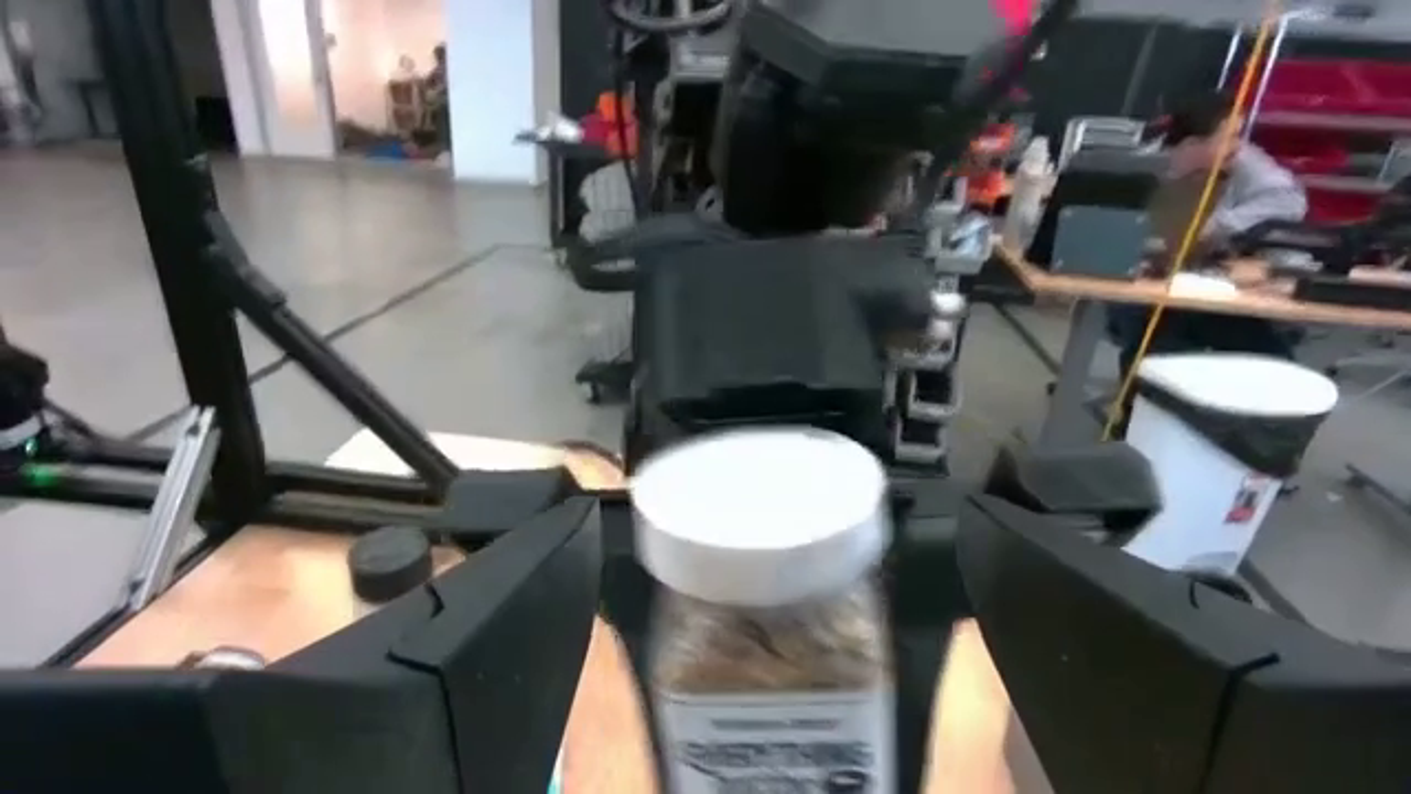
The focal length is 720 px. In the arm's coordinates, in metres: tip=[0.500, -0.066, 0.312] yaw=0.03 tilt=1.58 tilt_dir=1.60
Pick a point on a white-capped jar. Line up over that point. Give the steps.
White-capped jar: at (757, 499)
Where the gripper would land: (769, 591)
Error right in the picture: about -0.002 m
Error up in the picture: about 0.014 m
Picture right, in the arm's axes = (cos(yaw), sin(yaw)) = (cos(0.03), sin(0.03)) = (1.000, 0.030)
Picture up, in the arm's axes = (-sin(yaw), cos(yaw)) = (-0.030, 1.000)
Move = error right * picture right + error up * picture up = -0.002 * (1.000, 0.030) + 0.014 * (-0.030, 1.000) = (-0.002, 0.014) m
Target = tip + move = (0.500, -0.066) + (-0.002, 0.014) = (0.498, -0.052) m
Length of the move = sqrt((-0.002)^2 + 0.014^2) = 0.014 m
Lined up to begin with (within 0.02 m)? 0.014 < 0.02, so yes
